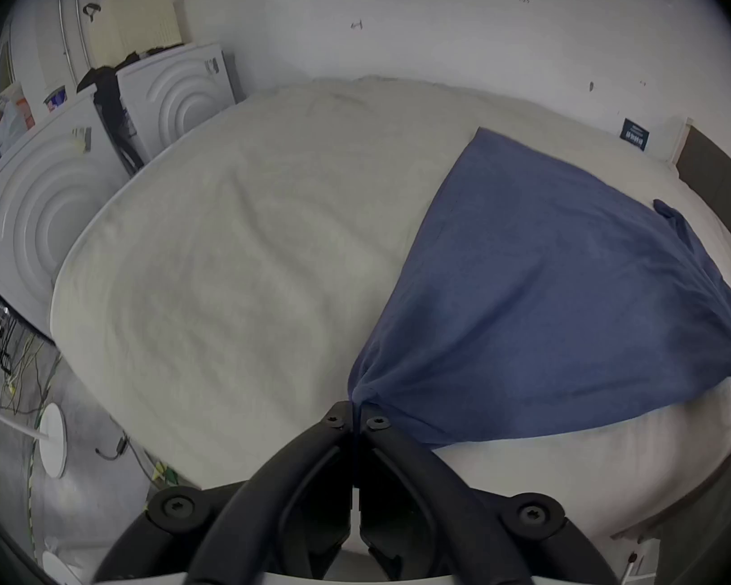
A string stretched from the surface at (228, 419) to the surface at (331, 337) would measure 3.8 in.
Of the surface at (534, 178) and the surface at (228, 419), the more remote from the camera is the surface at (534, 178).
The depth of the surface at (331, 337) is 7.0 in.
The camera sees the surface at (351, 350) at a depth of 6.8 in.
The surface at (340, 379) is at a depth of 6.4 in.
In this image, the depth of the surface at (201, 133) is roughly 20.4 in.
